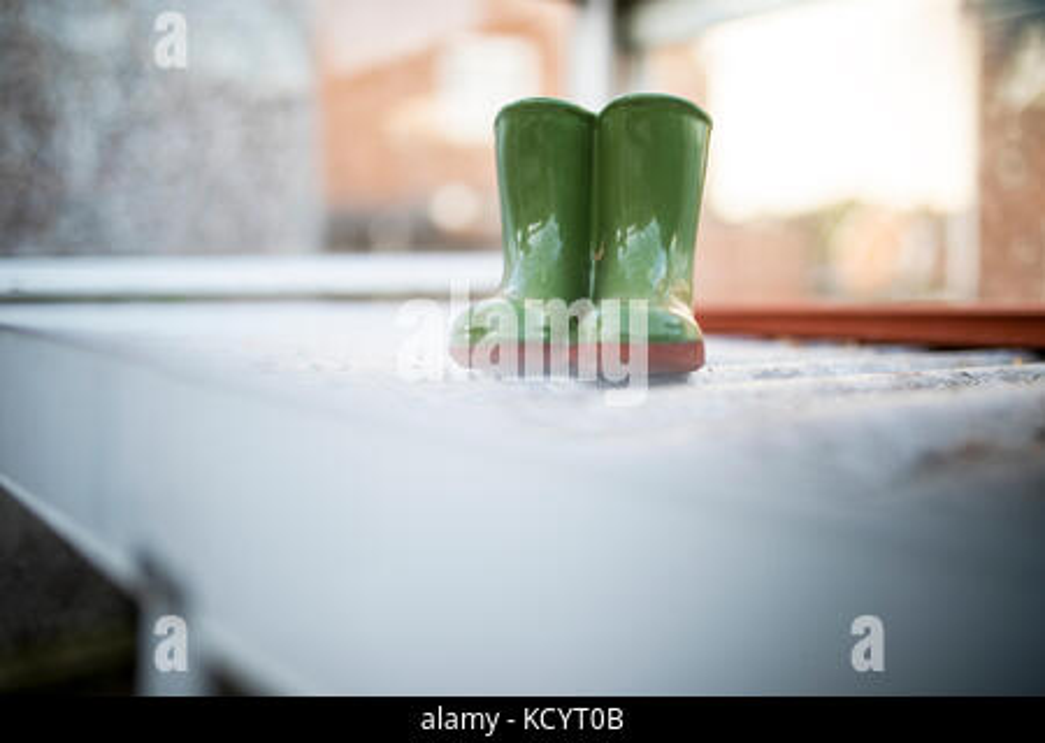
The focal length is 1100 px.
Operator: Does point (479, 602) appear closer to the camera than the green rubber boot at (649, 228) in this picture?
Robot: Yes
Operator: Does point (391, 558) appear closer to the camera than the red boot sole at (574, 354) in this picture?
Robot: Yes
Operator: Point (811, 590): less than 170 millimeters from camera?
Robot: No
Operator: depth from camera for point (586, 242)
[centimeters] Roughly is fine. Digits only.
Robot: 60
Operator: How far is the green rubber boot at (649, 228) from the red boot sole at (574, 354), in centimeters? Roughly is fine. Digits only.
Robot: 8
